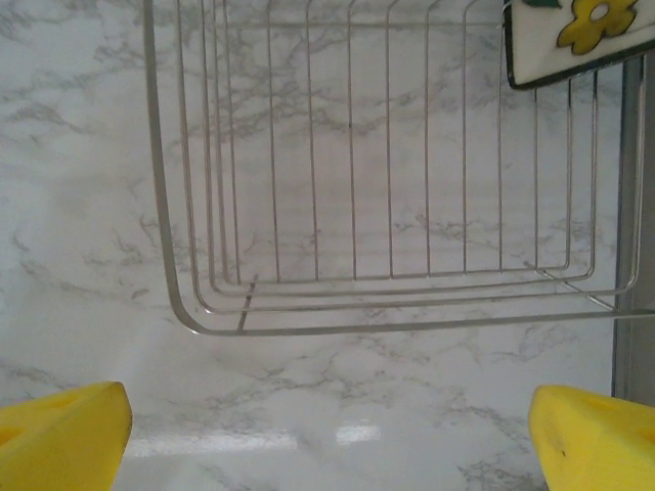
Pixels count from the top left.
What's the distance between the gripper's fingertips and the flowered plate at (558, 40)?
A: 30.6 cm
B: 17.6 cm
A: 30.6 cm

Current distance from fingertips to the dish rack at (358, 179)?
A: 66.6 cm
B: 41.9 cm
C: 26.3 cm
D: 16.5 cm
C: 26.3 cm

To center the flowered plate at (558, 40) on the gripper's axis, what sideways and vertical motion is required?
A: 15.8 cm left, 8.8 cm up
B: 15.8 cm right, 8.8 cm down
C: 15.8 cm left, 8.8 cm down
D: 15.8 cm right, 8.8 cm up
D: 15.8 cm right, 8.8 cm up

